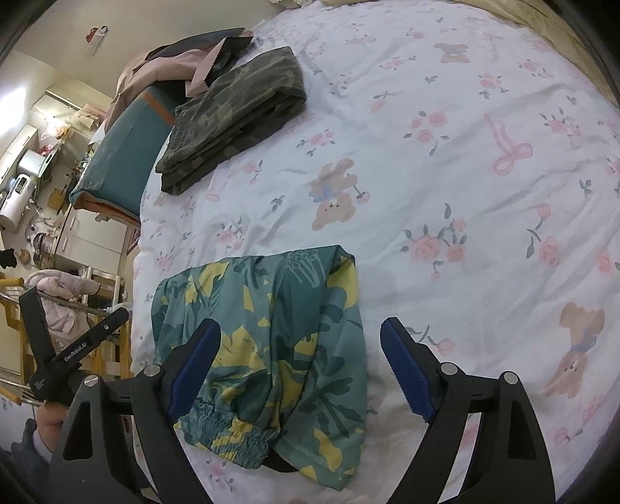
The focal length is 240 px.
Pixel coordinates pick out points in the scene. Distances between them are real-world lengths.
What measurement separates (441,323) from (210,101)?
495mm

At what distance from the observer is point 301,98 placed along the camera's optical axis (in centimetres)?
28.0

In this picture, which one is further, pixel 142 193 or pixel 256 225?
pixel 142 193

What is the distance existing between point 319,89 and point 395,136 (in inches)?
6.91

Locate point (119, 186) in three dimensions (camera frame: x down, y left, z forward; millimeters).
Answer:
(-172, 434, 434)

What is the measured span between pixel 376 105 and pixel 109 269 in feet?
8.74

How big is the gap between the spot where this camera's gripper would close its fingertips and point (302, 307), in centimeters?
3.6

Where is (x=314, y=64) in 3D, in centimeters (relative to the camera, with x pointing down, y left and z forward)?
(-33.2, -2.4, 31.2)

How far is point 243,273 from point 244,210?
0.367ft

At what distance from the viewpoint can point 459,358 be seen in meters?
0.12

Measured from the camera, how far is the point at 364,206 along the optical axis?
20.0 cm

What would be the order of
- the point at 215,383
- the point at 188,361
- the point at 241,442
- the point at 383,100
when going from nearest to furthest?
the point at 188,361
the point at 241,442
the point at 215,383
the point at 383,100

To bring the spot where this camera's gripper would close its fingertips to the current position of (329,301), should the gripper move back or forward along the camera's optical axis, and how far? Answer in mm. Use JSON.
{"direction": "forward", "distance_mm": 39}

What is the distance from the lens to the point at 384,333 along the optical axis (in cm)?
10.5

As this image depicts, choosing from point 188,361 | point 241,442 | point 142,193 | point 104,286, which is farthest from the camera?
point 104,286

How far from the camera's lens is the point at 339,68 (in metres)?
0.28

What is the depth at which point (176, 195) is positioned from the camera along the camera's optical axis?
0.42 m

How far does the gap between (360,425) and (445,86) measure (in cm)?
32.1

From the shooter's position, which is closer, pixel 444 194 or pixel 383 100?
pixel 444 194

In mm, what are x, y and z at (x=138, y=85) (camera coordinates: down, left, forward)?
(-632, 595, 550)

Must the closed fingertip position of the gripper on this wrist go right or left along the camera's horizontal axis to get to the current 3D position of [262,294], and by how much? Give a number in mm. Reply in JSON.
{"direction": "left", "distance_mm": 30}

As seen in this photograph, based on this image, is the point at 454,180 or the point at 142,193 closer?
the point at 454,180

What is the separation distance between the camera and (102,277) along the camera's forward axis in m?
1.74

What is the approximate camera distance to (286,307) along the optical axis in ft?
0.56

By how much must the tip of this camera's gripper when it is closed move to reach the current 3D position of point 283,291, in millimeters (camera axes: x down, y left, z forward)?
(-12, 14, 45)

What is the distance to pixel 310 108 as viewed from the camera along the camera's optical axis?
29.0 centimetres

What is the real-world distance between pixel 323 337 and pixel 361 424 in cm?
7.0
